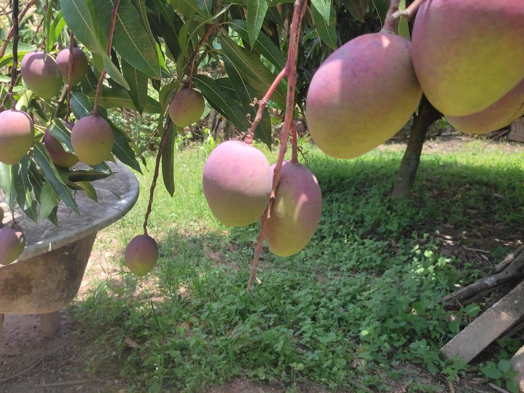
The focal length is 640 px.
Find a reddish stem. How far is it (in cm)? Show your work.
Position in the image: (264, 105)
Opposite edges: (245, 142), (284, 68)
Size in pixels = sqrt((284 - 245)**2 + (142 - 68)**2) = 84 px
Actual size ~ 9.2 cm
Distance = focal length * actual size / size in pixels = 640 * 9.2 / 84 = 70.1 cm
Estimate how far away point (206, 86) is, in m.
1.209
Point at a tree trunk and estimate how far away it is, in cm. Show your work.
Position in the image: (414, 149)
Opposite edges: (397, 198), (429, 101)
Size in pixels = sqrt((429 - 397)**2 + (198 - 101)**2) = 102 px
Actual size ~ 59.8 cm
Distance = focal length * actual size / size in pixels = 640 * 59.8 / 102 = 375.2 cm
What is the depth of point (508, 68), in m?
0.530
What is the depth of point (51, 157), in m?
1.260
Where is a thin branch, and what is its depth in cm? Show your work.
Position in the image: (155, 174)
Opposite edges: (144, 233), (168, 117)
Size in pixels = sqrt((168 - 144)**2 + (233 - 117)**2) = 118 px
Actual size ~ 20.7 cm
Distance = focal length * actual size / size in pixels = 640 * 20.7 / 118 = 112.3 cm
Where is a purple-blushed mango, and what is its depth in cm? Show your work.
Position in the image: (362, 95)
Opposite edges: (323, 150), (402, 37)
Size in pixels = sqrt((402 - 323)**2 + (150 - 37)**2) = 138 px
Actual size ~ 12.4 cm
Distance = focal length * actual size / size in pixels = 640 * 12.4 / 138 = 57.5 cm
